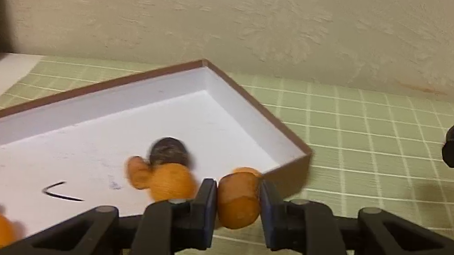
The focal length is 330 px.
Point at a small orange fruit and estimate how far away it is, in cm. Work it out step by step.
Position in the image: (172, 181)
Opposite edges: (150, 183), (194, 179)
Size in pixels = √((194 − 150)² + (183 − 179)²) = 44 px
True size ≈ 3.6 cm
Distance from the camera = focal length × true size ÷ size in pixels = 330 × 3.6 ÷ 44 = 27.0 cm
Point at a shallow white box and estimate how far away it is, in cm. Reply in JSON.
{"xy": [75, 139], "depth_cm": 34.3}
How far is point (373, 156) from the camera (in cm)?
34.5
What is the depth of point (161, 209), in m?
0.095
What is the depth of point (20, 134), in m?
0.331
